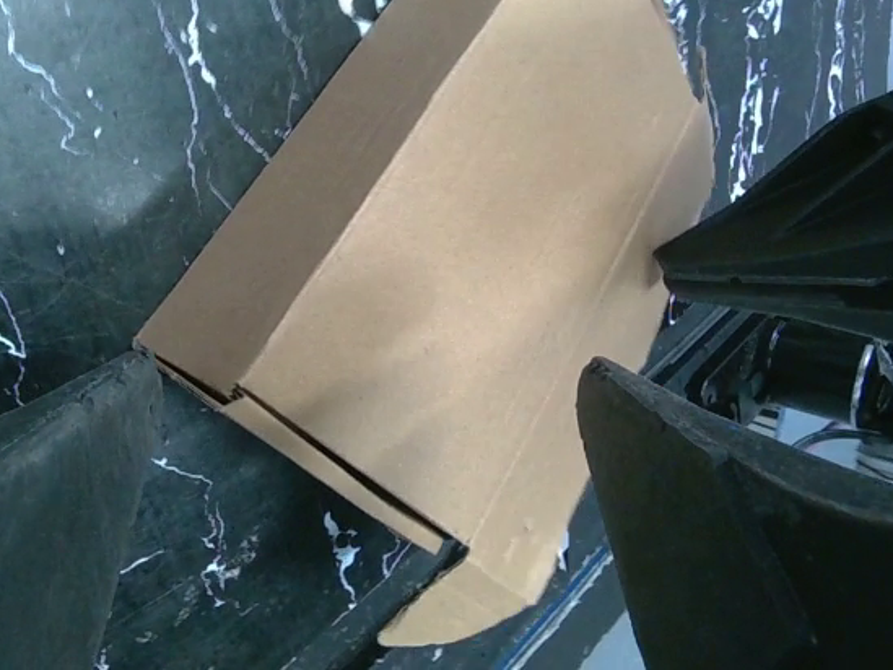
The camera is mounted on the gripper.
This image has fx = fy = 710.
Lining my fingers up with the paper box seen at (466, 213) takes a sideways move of 0.025 meters to the right.
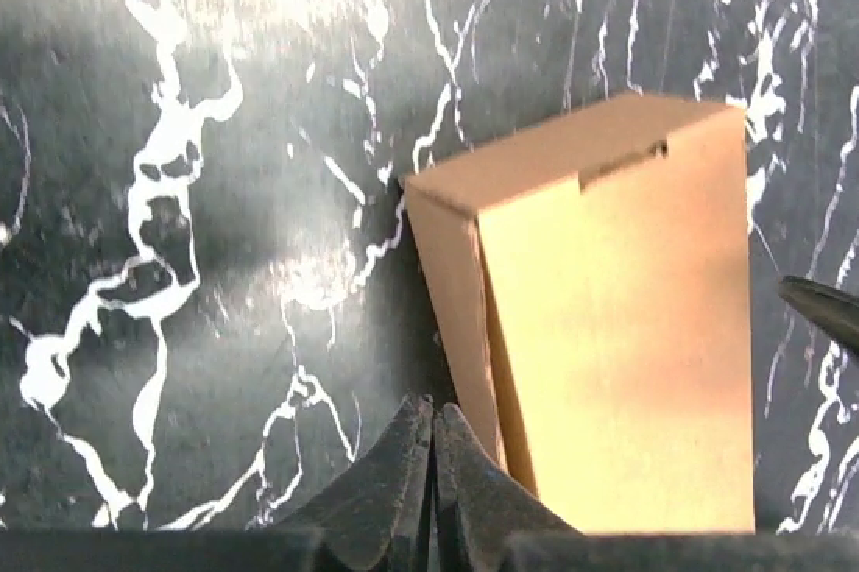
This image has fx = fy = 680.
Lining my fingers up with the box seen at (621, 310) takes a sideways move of 0.055 meters to the right.
